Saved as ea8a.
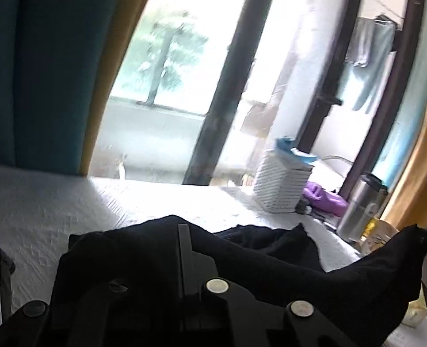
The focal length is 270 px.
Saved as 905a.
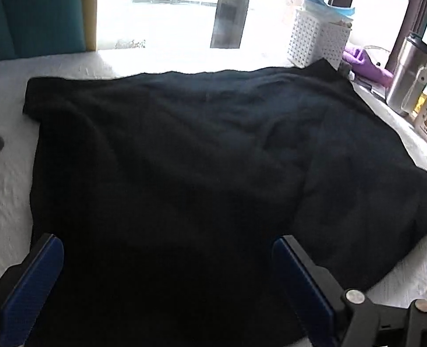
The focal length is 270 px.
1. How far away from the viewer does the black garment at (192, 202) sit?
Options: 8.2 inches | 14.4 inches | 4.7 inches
8.2 inches
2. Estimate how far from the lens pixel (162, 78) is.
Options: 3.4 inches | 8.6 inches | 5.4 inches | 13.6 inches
13.6 inches
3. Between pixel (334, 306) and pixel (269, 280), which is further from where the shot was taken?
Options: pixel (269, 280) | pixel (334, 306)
pixel (269, 280)
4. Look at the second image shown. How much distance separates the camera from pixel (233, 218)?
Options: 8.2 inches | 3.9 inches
8.2 inches
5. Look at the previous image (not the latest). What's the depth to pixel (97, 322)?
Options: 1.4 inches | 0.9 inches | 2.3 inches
2.3 inches
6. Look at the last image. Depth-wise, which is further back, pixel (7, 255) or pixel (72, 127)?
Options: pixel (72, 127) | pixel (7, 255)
pixel (72, 127)
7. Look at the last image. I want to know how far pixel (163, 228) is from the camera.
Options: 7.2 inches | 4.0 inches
7.2 inches
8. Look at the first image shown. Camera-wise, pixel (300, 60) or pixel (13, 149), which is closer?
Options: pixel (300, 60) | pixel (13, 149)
pixel (13, 149)
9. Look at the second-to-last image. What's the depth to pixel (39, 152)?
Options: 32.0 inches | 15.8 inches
15.8 inches
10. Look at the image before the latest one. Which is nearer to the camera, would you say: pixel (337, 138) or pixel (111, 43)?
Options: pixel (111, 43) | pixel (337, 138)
pixel (111, 43)
